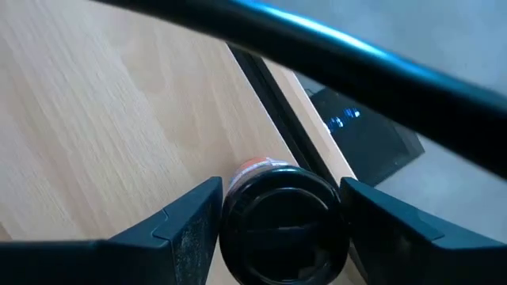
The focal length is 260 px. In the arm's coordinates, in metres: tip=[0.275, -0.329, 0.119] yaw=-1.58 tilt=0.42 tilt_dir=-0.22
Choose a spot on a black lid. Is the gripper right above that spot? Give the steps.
Black lid: pixel (283, 234)
Where the gripper would land: (283, 187)
Offset right in the image ≈ -0.004 m
Offset up in the image ≈ -0.013 m
Image right, in the arm's axes = (cos(yaw), sin(yaw)) = (cos(-1.58), sin(-1.58)) = (-0.009, -1.000)
Image up, in the arm's axes = (-sin(yaw), cos(yaw)) = (1.000, -0.009)
Move = offset right × image right + offset up × image up = -0.004 × (-0.009, -1.000) + (-0.013) × (1.000, -0.009) = (-0.013, 0.004) m
New position = tip + move = (0.275, -0.329) + (-0.013, 0.004) = (0.262, -0.325) m
Length of the move = √((-0.013)² + 0.004²) = 0.014 m
Lined up (within 0.02 m)? 0.014 < 0.02, so yes
